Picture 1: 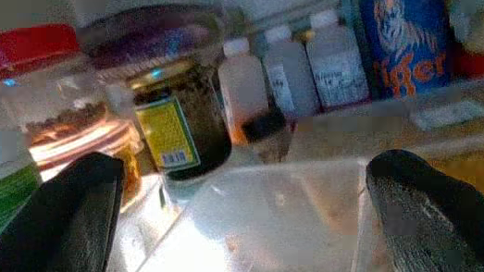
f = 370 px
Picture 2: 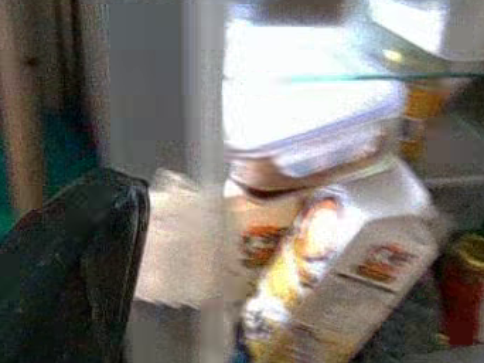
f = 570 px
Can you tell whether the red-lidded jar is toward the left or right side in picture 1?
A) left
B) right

A)

